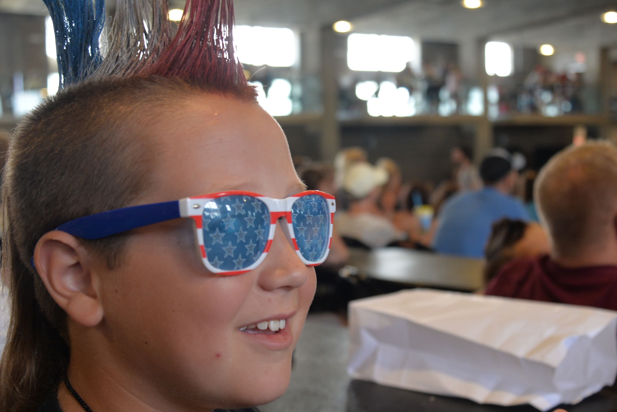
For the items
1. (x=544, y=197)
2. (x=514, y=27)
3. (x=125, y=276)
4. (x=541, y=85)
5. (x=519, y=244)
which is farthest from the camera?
(x=541, y=85)

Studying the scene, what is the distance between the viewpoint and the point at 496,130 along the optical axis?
740 inches

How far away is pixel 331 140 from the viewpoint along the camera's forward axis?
14.8 metres

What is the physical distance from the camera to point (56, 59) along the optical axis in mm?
974

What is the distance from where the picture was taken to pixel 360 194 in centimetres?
585

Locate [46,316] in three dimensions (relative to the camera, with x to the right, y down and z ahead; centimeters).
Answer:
(-30, 13, 92)

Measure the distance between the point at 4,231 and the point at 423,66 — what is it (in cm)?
1629

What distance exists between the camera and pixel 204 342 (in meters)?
0.79

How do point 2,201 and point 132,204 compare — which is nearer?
point 132,204

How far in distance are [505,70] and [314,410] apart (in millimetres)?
20493

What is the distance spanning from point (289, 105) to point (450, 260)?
33.2ft

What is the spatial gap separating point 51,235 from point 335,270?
3.09m

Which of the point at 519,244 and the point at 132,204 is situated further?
the point at 519,244

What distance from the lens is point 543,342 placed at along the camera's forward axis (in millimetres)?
1609

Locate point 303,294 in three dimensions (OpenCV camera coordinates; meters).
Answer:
(-0.01, 0.10, 0.87)

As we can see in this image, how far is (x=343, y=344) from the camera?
229cm

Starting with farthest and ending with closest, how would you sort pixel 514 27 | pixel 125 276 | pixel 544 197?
pixel 514 27 > pixel 544 197 > pixel 125 276

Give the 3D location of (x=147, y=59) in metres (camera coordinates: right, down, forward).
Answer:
(-0.18, -0.16, 0.90)

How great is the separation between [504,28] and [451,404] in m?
14.9

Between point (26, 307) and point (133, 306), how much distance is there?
197 millimetres

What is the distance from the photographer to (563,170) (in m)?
2.20

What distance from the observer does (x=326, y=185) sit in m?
5.66

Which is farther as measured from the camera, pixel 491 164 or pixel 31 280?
pixel 491 164
